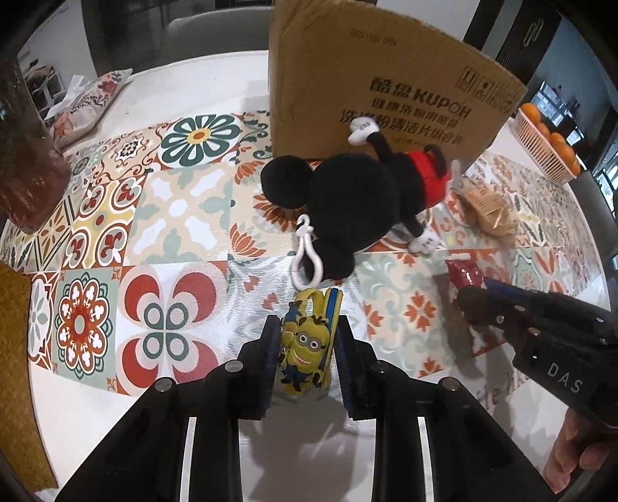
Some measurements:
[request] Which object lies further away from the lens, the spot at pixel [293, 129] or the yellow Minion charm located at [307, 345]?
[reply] spot at pixel [293, 129]
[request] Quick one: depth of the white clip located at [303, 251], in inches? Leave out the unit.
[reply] 6.2
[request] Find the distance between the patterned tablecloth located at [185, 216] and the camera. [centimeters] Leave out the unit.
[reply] 17.2
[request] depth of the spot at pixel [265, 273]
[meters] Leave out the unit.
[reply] 0.162
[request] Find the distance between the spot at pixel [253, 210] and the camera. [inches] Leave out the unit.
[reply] 7.1
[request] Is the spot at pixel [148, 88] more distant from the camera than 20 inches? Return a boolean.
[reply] false
